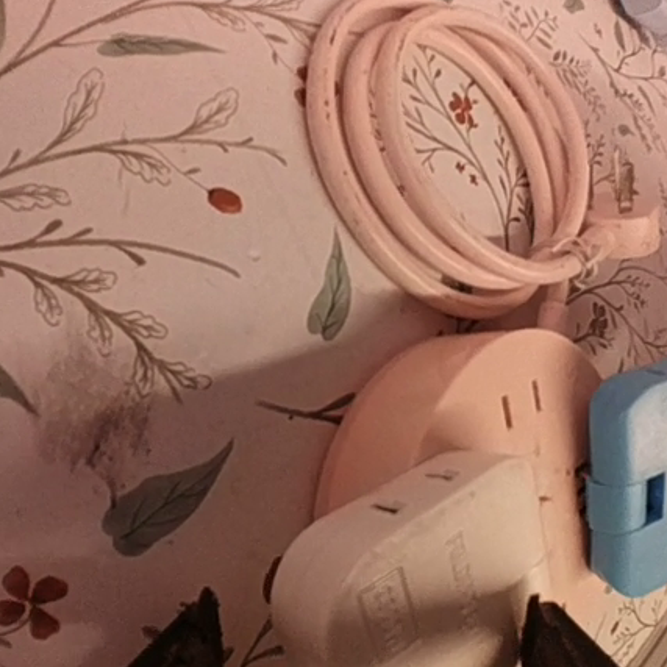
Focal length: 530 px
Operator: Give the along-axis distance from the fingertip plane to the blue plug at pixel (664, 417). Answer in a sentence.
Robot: Ignoring sideways offset, the blue plug at pixel (664, 417) is ahead of the fingertips along the gripper's axis by 0.040 metres.
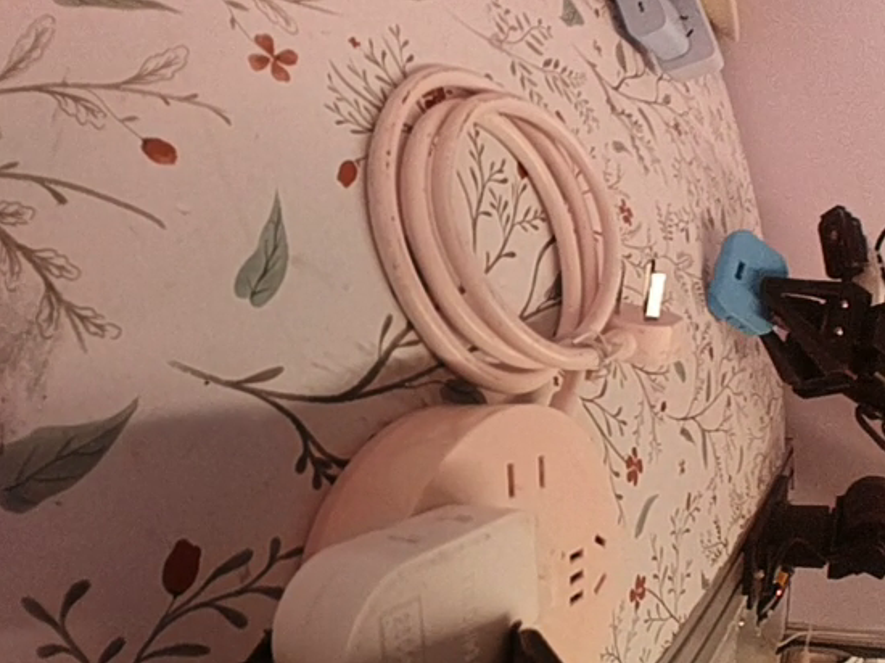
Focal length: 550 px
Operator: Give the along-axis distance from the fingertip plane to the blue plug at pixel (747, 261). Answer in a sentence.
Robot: Ignoring sideways offset, the blue plug at pixel (747, 261) is ahead of the fingertips along the gripper's axis by 0.261 metres.
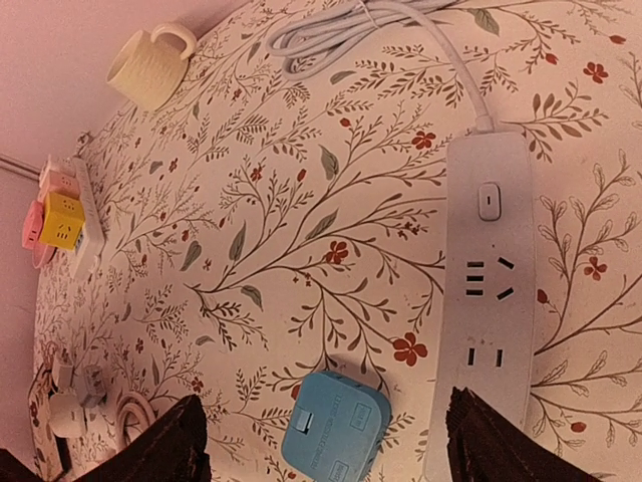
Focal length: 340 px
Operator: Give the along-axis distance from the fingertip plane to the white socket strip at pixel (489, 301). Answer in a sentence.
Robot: Ignoring sideways offset, the white socket strip at pixel (489, 301) is ahead of the fingertips along the gripper's axis by 0.050 metres.
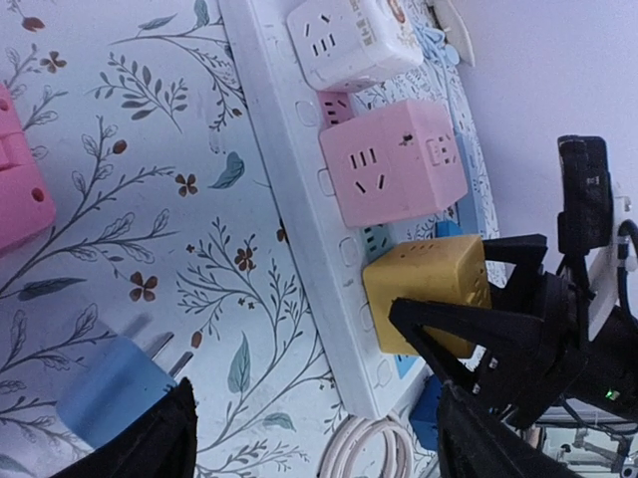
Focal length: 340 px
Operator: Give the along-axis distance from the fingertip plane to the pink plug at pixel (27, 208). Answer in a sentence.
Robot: Ignoring sideways offset, the pink plug at pixel (27, 208) is ahead of the fingertips along the gripper's axis by 0.019 metres.
